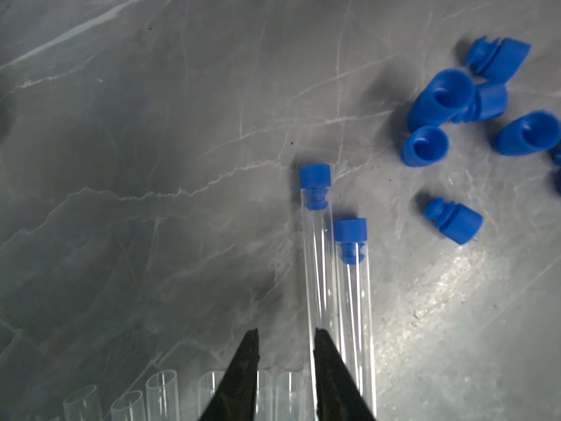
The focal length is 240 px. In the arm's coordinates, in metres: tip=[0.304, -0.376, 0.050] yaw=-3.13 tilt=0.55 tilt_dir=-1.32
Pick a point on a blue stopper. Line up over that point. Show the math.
Blue stopper: pixel (457, 221)
Going straight down, the gripper lands at: (303, 309)
Offset right in the picture ≈ 0.071 m
Offset up in the picture ≈ 0.043 m
Picture right, in the arm's axes = (cos(yaw), sin(yaw)) = (cos(-3.13), sin(-3.13)) = (-1.000, -0.012)
Picture up, in the arm's axes = (-sin(yaw), cos(yaw)) = (0.012, -1.000)
Move = offset right × picture right + offset up × picture up = 0.071 × (-1.000, -0.012) + 0.043 × (0.012, -1.000) = (-0.070, -0.044) m
Goal = tip + move = (0.304, -0.376) + (-0.070, -0.044) = (0.234, -0.420) m
Distance to move = √((-0.070)² + (-0.044)²) = 0.083 m
Lined up already (within 0.02 m)? 0.083 ≥ 0.02, so no
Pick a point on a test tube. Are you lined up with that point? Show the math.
Test tube: pixel (348, 229)
Going straight down, the gripper lands at: (303, 309)
Offset right in the picture ≈ 0.023 m
Offset up in the picture ≈ 0.040 m
Picture right, in the arm's axes = (cos(yaw), sin(yaw)) = (cos(-3.13), sin(-3.13)) = (-1.000, -0.012)
Picture up, in the arm's axes = (-sin(yaw), cos(yaw)) = (0.012, -1.000)
Move = offset right × picture right + offset up × picture up = 0.023 × (-1.000, -0.012) + 0.040 × (0.012, -1.000) = (-0.023, -0.040) m
Goal = tip + move = (0.304, -0.376) + (-0.023, -0.040) = (0.281, -0.416) m
Distance to move = √((-0.023)² + (-0.040)²) = 0.046 m
Lined up (within 0.02 m)? 0.046 ≥ 0.02, so no
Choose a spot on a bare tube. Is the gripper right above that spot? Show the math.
Bare tube: pixel (128, 406)
Going straight down, the gripper lands at: (303, 309)
Offset right in the picture ≈ -0.103 m
Offset up in the picture ≈ -0.057 m
Picture right, in the arm's axes = (cos(yaw), sin(yaw)) = (cos(-3.13), sin(-3.13)) = (-1.000, -0.012)
Picture up, in the arm's axes = (-sin(yaw), cos(yaw)) = (0.012, -1.000)
Move = offset right × picture right + offset up × picture up = -0.103 × (-1.000, -0.012) + (-0.057) × (0.012, -1.000) = (0.102, 0.058) m
Goal = tip + move = (0.304, -0.376) + (0.102, 0.058) = (0.406, -0.318) m
Distance to move = √(0.102² + 0.058²) = 0.117 m
Lined up (within 0.02 m)? 0.117 ≥ 0.02, so no
